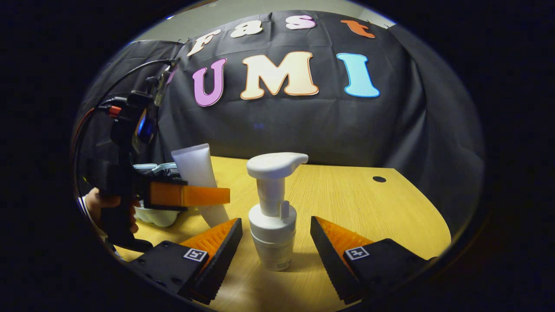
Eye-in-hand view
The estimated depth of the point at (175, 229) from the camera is 8.8 in.
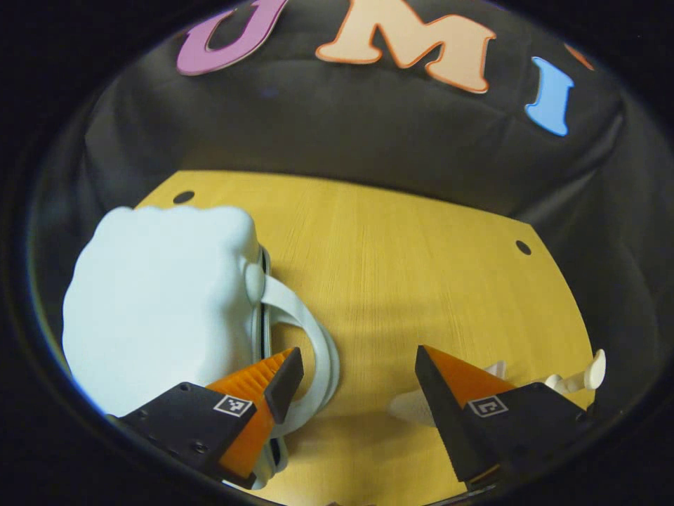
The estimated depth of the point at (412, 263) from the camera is 14.4 in.
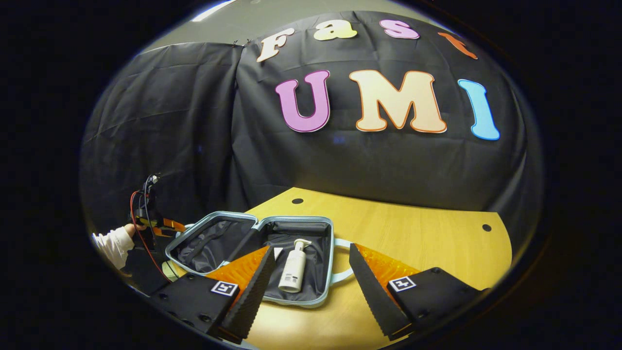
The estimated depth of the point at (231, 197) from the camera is 38.6 in.
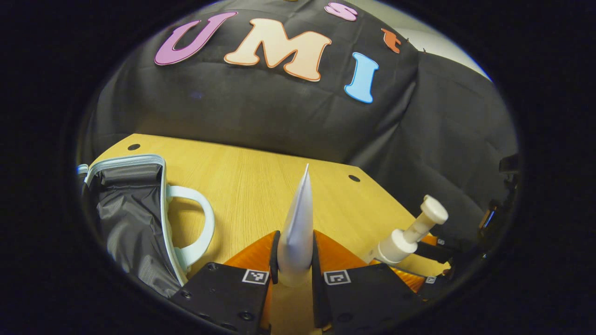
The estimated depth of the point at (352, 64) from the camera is 16.6 in.
